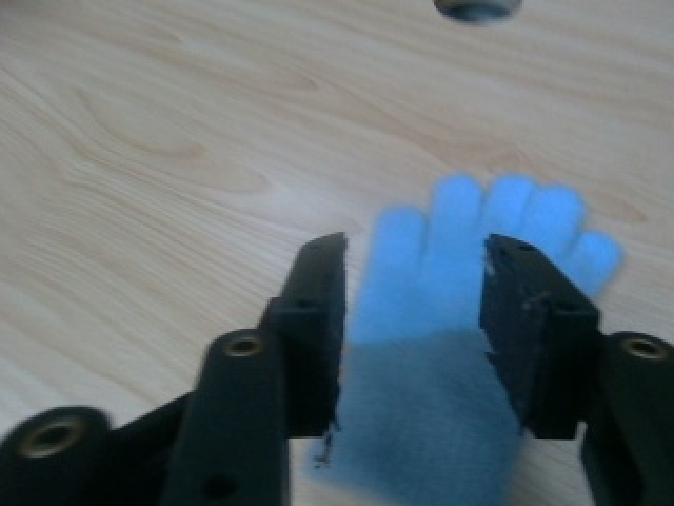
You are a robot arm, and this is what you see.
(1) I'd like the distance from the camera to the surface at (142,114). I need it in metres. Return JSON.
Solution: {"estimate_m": 0.246}
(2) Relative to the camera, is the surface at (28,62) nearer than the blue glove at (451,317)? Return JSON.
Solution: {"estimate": false}
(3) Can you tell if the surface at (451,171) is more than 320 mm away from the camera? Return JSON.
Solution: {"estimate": false}
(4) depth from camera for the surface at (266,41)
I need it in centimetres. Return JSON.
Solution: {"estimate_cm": 26.2}
